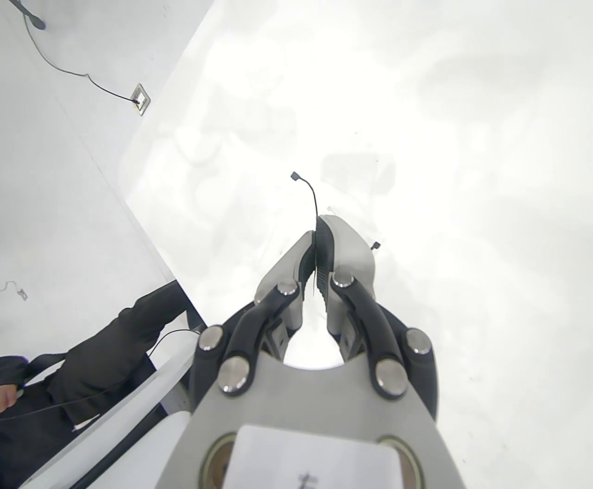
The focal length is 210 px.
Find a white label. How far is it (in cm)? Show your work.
Location: (315, 455)
Opposite edges: (230, 457), (399, 457)
Span in pixels = 399 - 230 = 169 px
Real span: about 3.6 cm
Depth = focal length * real span / span in pixels = 210 * 3.6 / 169 = 4.5 cm
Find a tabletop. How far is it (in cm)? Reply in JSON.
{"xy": [417, 139], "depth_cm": 18.1}
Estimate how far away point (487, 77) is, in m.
0.159
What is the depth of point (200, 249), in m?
0.286
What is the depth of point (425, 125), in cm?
17.7
